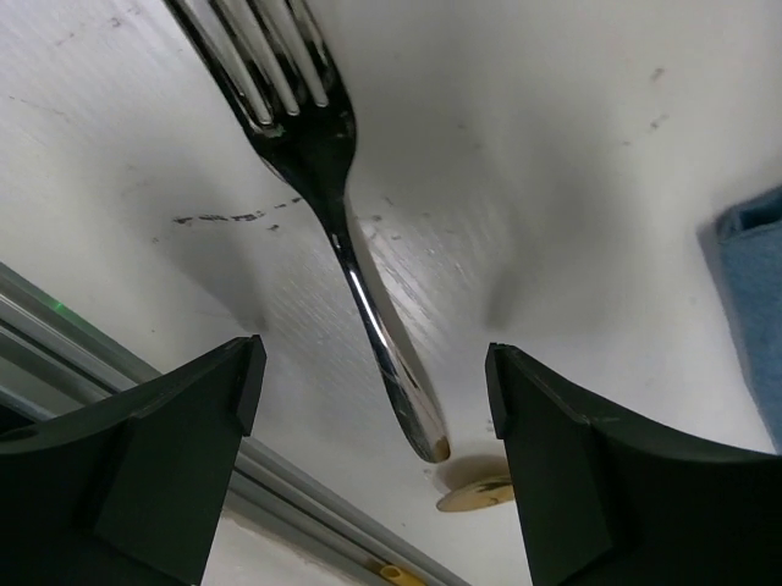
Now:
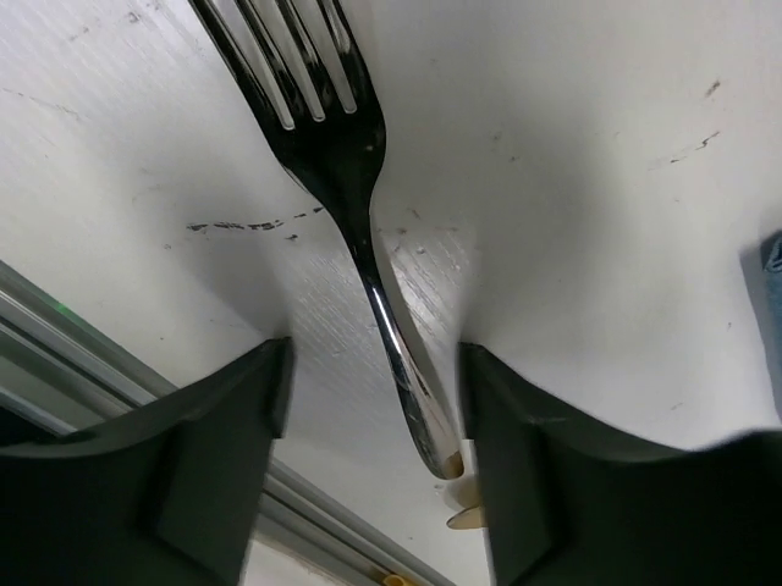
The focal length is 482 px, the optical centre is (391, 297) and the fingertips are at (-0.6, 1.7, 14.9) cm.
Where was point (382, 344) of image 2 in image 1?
[364, 331]
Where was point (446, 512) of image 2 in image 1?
[435, 494]
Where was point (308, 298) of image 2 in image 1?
[291, 286]
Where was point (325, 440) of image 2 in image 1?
[313, 427]
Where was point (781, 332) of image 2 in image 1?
[739, 305]
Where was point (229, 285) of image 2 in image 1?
[213, 276]
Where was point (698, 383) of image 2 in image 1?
[669, 359]
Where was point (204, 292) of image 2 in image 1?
[190, 284]
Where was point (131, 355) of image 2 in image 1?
[123, 348]
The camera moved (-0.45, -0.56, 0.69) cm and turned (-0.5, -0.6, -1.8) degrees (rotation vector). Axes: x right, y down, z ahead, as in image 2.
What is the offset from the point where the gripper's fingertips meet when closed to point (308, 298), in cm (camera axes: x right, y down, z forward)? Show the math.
Match in image 1: (291, 286)
Lens distortion: small
Without the rotation = (291, 286) rotated by (0.5, 0.6, 1.8) degrees = (297, 279)
Shift in y = 279 - 298 = -19 px
Pixels from centre = 279 - 297 = -18 px
Depth = (focal length · move down - pixels from centre · move ahead) / shift = (482 · (-0.56) - (-18) · 0.69) / (-19) = (-269.92 - (-12.42)) / (-19) = -257.5 / (-19) = 13.6 cm
Right of the camera = (x - centre x) · depth / focal length = (308 - 391) · 13.6 / 482 = -2.3 cm
Down from the camera = (y - centre y) · depth / focal length = (298 - 297) · 13.6 / 482 = 0.0 cm
From the fingertips = (right, down, depth) - fingertips = (-2.3, 0.0, 13.6) - (-0.6, 1.7, 14.9) = (-1.7, -1.7, -1.3) cm
Would the fingertips close on that exact spot? no
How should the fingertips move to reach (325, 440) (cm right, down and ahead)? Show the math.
Match in image 1: (313, 427)
Lens distortion: small
Without the rotation = (313, 427) rotated by (0.5, 0.6, 1.8) degrees = (314, 420)
Shift in y = 420 - 440 = -20 px
Pixels from centre = 420 - 297 = 123 px
Depth = (focal length · move down - pixels from centre · move ahead) / shift = (482 · (-0.56) - 123 · 0.69) / (-20) = (-269.92 - 84.87) / (-20) = -354.79 / (-20) = 17.7 cm
Right of the camera = (x - centre x) · depth / focal length = (325 - 391) · 17.7 / 482 = -2.4 cm
Down from the camera = (y - centre y) · depth / focal length = (440 - 297) · 17.7 / 482 = 5.3 cm
From the fingertips = (right, down, depth) - fingertips = (-2.4, 5.3, 17.7) - (-0.6, 1.7, 14.9) = (-1.8, 3.6, 2.8) cm
Would the fingertips close on that exact spot? no
